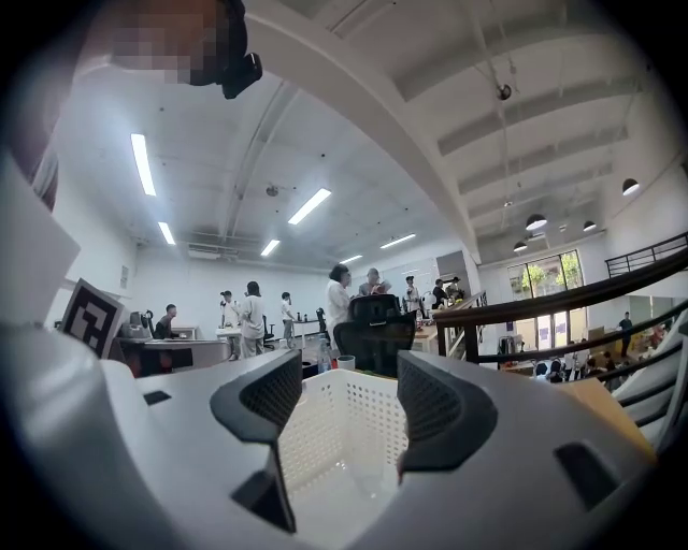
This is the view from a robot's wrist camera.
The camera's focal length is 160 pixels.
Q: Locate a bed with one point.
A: I don't see a bed.
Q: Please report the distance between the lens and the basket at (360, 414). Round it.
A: 0.3 m.
